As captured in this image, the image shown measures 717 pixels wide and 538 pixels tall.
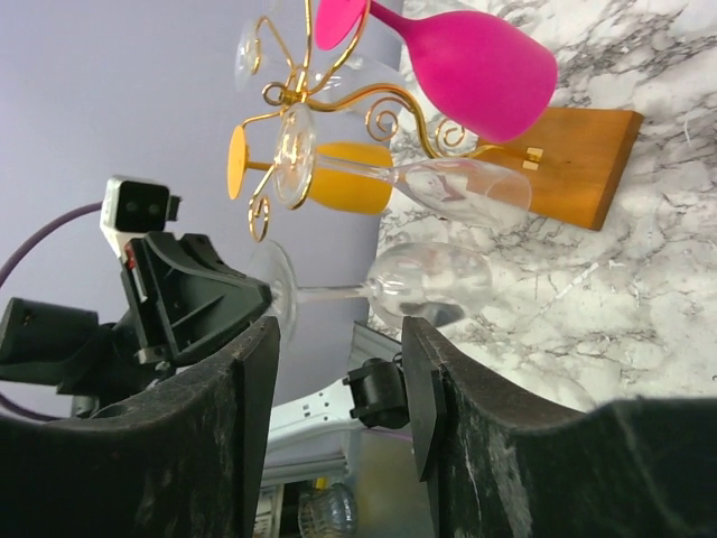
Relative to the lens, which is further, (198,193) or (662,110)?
(198,193)

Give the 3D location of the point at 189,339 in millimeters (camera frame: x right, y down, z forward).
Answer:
(-118, 47, 304)

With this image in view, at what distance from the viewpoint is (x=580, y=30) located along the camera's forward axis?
499 mm

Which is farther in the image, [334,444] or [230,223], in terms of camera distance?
[334,444]

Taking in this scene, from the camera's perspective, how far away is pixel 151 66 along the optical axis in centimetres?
69.5

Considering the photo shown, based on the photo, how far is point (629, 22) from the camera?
45.1 centimetres

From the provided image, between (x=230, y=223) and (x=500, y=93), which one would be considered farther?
(x=230, y=223)

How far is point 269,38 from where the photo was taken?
16.64 inches

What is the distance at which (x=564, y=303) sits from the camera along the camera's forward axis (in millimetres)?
494

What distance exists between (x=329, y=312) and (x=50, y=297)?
475mm

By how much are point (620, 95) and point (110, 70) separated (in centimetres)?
70.1

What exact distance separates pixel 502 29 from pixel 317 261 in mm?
606

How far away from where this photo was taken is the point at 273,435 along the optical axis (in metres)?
0.599

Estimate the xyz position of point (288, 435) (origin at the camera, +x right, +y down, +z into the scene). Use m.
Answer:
(-0.098, 0.223, 0.597)

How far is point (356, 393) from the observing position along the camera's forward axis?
584mm

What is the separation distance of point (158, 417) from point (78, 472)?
0.87 inches

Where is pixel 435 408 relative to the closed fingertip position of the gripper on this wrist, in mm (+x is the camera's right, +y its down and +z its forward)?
(22, 10, -59)

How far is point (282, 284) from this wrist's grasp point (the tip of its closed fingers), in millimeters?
122

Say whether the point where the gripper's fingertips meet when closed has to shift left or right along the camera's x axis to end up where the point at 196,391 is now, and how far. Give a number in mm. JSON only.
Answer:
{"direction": "left", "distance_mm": 25}

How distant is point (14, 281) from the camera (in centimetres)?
64.9

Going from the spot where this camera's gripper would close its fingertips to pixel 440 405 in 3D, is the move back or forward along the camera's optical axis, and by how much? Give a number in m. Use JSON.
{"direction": "back", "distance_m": 0.062}

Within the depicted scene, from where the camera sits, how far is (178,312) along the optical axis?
310mm

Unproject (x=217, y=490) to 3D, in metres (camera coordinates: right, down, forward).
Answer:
(-0.027, 0.041, 0.082)

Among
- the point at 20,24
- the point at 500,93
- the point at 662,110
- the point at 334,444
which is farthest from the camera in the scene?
the point at 334,444

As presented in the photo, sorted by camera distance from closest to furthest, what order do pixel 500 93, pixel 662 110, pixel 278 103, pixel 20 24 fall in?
pixel 500 93 → pixel 278 103 → pixel 662 110 → pixel 20 24

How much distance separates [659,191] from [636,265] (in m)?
0.072

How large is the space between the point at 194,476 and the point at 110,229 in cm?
32.4
